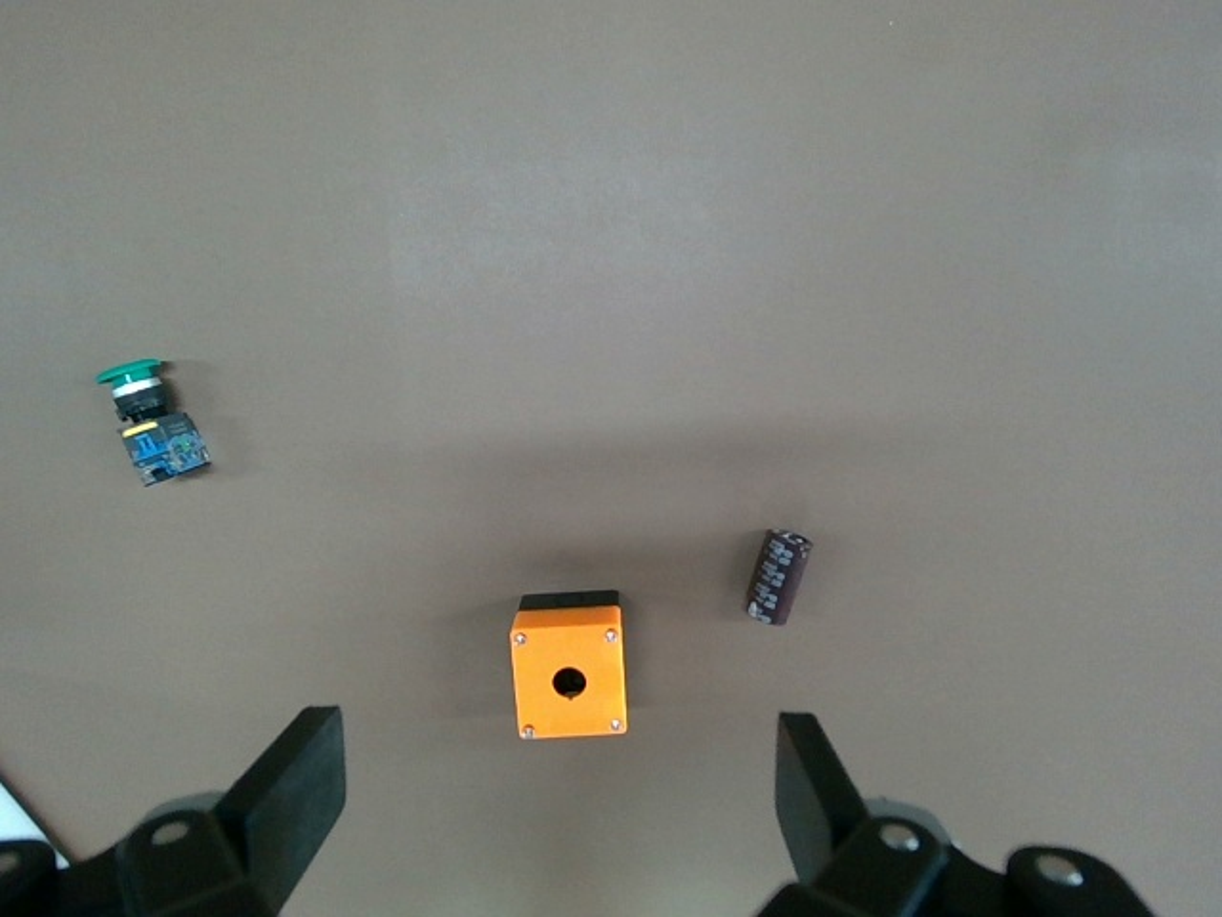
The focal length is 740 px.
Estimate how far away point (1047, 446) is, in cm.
51.9
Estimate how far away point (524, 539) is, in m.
0.528
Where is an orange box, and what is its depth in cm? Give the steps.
Location: (566, 639)
Endpoints: (564, 595), (571, 736)
Size in the image = √((571 - 564)² + (736 - 595)²) = 141 px
True size ≈ 9.4 cm
Distance = focal length × true size / size in the image = 740 × 9.4 / 141 = 49.3 cm
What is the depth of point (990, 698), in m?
0.559
